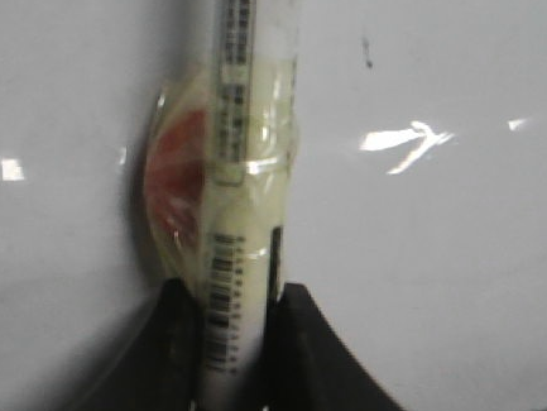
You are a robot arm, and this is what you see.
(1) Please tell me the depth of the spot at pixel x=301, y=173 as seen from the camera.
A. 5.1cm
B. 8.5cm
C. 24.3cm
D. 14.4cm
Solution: D
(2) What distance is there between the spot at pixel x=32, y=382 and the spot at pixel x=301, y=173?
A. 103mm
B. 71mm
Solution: B
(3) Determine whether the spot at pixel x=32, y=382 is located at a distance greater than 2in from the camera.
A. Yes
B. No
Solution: A
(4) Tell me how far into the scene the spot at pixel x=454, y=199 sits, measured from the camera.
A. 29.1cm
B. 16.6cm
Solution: B
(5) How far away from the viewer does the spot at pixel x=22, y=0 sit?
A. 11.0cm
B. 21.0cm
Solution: A
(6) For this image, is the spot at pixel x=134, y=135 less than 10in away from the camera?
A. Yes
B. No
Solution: A
